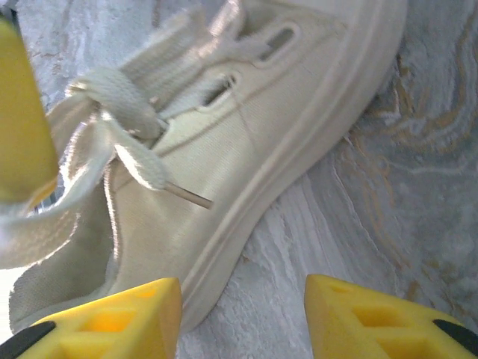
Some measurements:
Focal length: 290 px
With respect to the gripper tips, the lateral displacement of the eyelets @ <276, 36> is 0.6 in to the right.
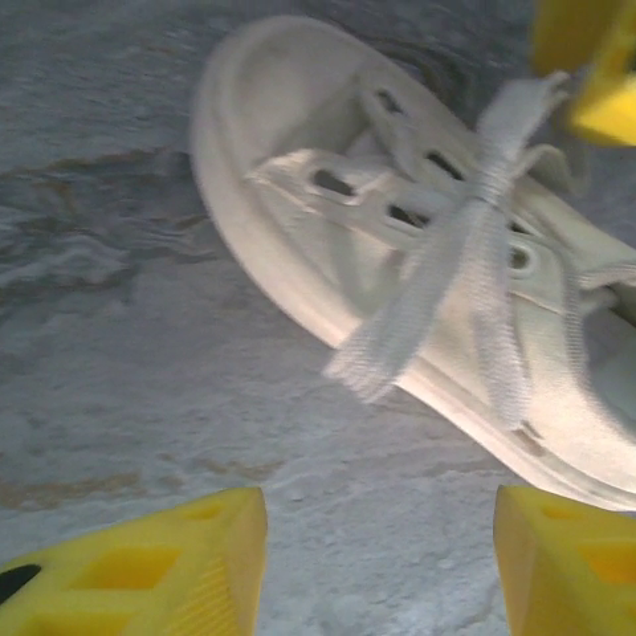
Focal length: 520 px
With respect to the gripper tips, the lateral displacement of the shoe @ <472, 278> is 1.1 in to the right.
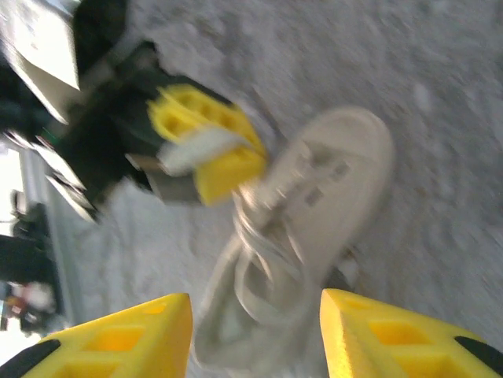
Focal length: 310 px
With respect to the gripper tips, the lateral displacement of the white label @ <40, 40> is 3.4 in to the left.
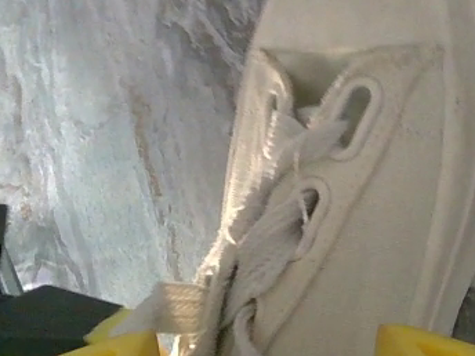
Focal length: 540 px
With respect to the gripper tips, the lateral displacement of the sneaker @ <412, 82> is 1.5 in to the right.
